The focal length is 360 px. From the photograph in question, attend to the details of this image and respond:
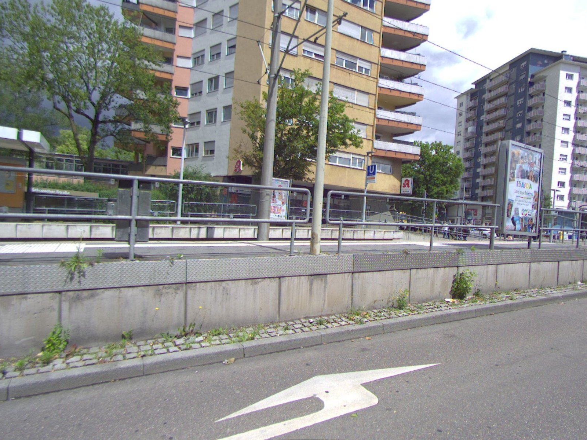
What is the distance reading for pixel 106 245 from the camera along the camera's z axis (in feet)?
16.4

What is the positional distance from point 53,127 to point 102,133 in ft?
24.4

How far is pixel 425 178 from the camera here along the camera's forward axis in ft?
139

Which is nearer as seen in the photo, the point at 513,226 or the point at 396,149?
the point at 513,226

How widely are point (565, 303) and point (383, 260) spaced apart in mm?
3946

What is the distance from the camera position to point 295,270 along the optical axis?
4.88 meters

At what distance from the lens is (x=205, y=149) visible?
33.5 meters

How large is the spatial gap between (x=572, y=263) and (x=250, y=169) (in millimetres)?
23065

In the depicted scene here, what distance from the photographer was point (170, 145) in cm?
3500

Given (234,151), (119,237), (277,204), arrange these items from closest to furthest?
(119,237)
(277,204)
(234,151)

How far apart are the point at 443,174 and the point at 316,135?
137 ft

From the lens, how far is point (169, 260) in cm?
413

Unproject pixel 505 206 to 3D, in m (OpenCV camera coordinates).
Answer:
(4.41, -0.26, 7.31)

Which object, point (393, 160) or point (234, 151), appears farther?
point (393, 160)

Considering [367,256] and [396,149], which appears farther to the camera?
[396,149]

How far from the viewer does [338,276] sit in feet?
17.2

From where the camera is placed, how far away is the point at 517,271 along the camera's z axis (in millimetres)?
7433

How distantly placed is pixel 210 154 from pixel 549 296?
2892 cm

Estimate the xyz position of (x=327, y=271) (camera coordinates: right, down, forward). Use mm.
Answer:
(497, 715, 5149)

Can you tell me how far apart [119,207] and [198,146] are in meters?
30.7

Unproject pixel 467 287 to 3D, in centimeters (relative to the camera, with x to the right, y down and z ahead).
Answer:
(330, 123, 669)

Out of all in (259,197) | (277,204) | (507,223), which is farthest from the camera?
(277,204)

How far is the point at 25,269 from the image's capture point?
3.51 meters
